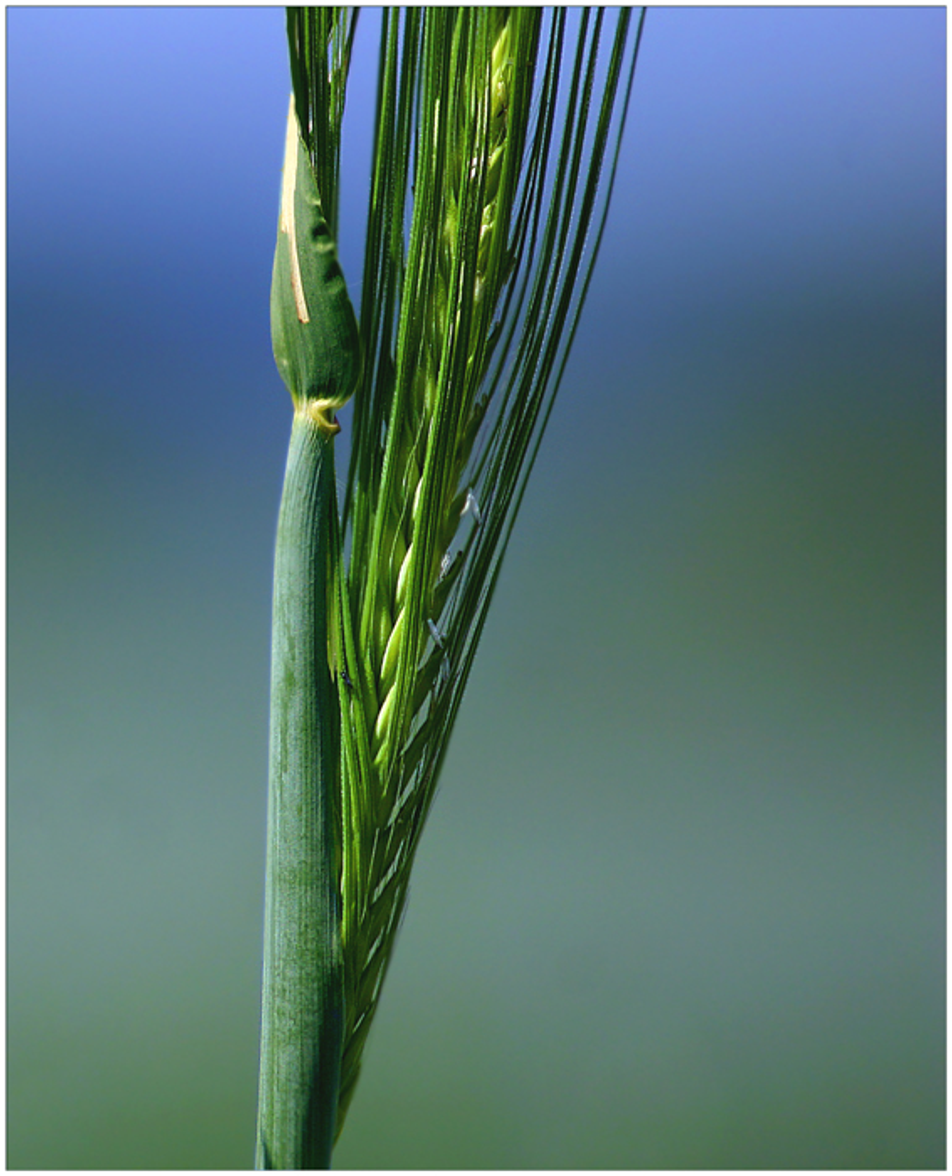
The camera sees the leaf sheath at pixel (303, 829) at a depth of 88 mm.
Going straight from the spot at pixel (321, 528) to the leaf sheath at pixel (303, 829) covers 25 mm.
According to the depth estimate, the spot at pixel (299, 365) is 88 mm from the camera.
